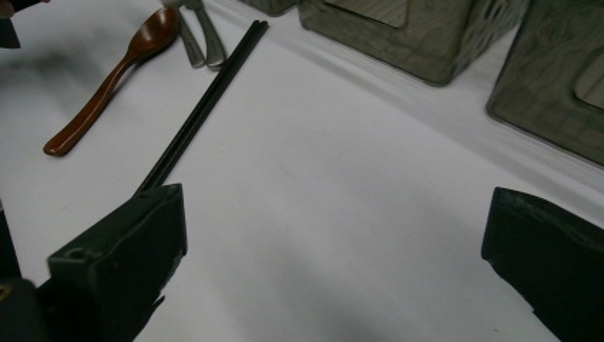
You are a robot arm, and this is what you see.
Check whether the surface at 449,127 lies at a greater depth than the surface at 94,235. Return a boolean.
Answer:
True
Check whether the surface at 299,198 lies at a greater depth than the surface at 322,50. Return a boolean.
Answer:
False
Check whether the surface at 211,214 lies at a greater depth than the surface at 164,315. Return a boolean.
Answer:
True
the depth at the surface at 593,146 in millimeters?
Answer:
157 millimeters.
